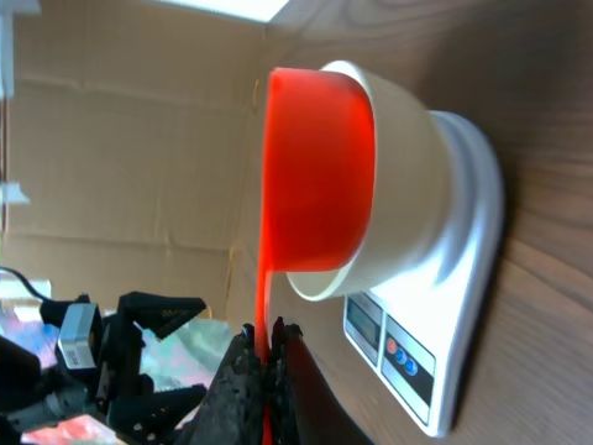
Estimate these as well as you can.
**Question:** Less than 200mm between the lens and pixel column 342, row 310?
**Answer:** no

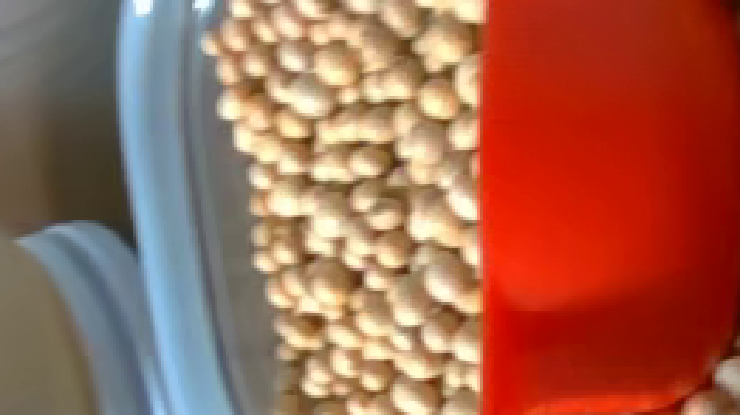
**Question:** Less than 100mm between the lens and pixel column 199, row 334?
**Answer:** no

